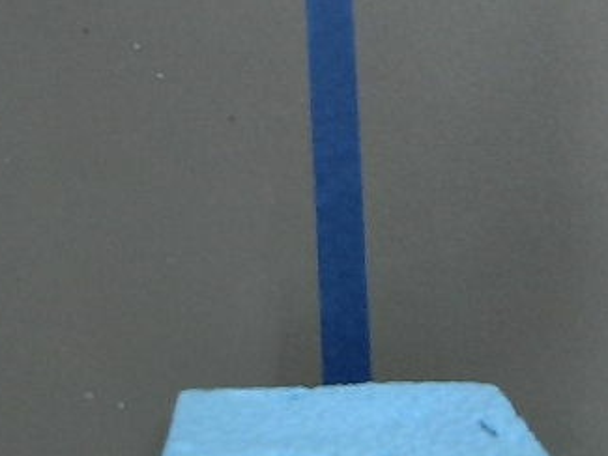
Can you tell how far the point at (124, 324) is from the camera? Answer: 18.3 centimetres
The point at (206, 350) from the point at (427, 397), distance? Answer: 5.8 centimetres
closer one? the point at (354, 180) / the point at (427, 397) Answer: the point at (427, 397)
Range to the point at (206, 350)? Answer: 18.3 centimetres
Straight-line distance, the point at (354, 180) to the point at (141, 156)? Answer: 4.5 centimetres
